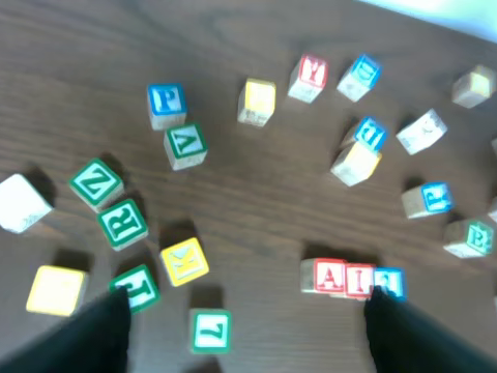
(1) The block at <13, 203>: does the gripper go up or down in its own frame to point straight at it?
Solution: down
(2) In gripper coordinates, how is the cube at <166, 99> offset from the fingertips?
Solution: 7.0 centimetres to the left / 1.1 centimetres up / 22.7 centimetres forward
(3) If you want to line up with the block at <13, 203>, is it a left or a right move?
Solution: left
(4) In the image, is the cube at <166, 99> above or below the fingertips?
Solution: above
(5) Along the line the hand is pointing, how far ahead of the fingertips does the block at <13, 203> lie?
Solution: 14.1 centimetres
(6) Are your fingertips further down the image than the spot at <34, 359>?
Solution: no
